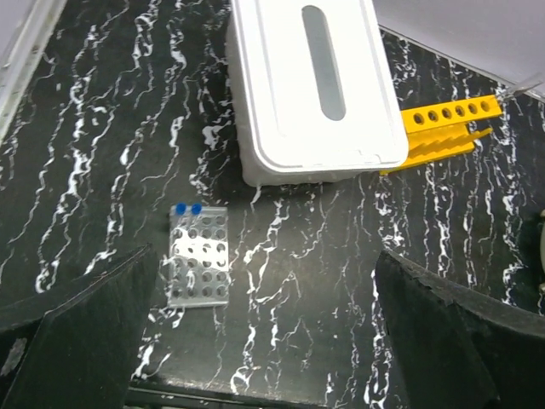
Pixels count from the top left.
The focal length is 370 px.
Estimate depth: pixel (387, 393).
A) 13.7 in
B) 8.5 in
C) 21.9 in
C) 21.9 in
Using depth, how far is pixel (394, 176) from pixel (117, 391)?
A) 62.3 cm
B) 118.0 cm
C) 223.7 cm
A) 62.3 cm
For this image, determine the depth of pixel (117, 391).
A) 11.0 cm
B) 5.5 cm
A) 11.0 cm
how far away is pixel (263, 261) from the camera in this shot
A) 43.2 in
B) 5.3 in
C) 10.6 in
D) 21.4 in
D) 21.4 in
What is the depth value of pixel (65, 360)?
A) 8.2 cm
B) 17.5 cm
A) 8.2 cm
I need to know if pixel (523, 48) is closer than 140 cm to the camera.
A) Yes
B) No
A) Yes
